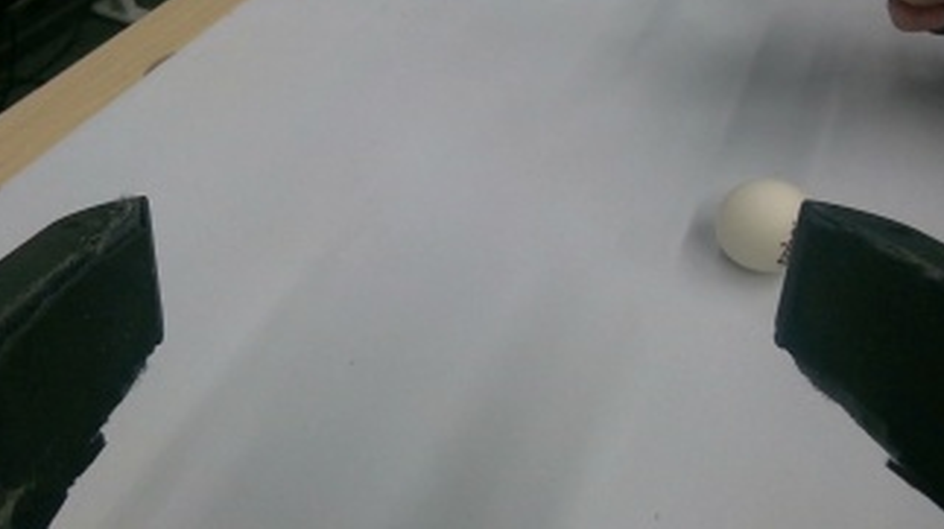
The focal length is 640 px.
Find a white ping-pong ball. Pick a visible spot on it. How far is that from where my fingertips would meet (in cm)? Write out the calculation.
Where the fingertips would meet: pixel (466, 220), depth ≈ 11.4 cm
White ping-pong ball: pixel (758, 211), depth ≈ 26.2 cm
Forward = object depth - fingertip depth = 26.2 - 11.4 = 14.8 cm
Right of the fingertips ≈ 13.4 cm
Down from the fingertips ≈ 0.6 cm
Straight-line distance = √(forward² + right² + down²) = √(14.8² + 13.4² + 0.6²) = 20.0 cm
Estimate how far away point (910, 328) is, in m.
0.069
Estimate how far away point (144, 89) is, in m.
0.421
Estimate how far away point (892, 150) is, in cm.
32.6
